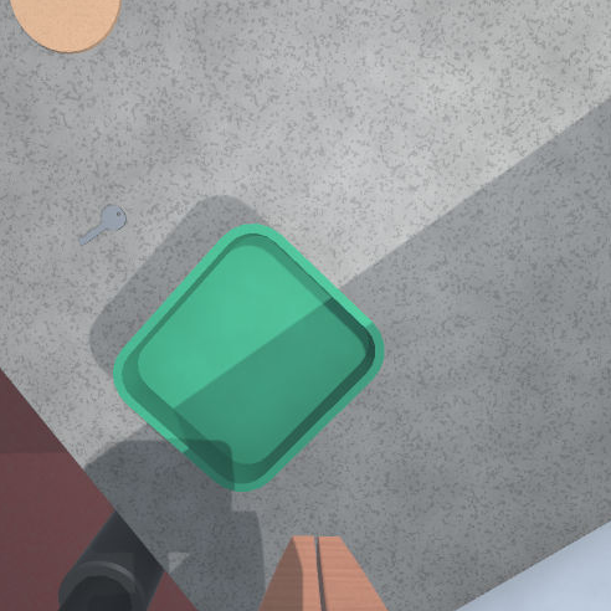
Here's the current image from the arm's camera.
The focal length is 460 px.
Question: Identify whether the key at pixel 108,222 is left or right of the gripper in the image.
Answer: left

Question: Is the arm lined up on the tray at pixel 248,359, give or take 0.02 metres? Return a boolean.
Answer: False

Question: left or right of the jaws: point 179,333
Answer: For point 179,333, it's left.

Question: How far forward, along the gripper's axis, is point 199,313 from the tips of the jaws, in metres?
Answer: Around 0.288 metres forward.

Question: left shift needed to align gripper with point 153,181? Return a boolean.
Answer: True

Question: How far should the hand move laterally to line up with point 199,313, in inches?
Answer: About 3.6 inches left.

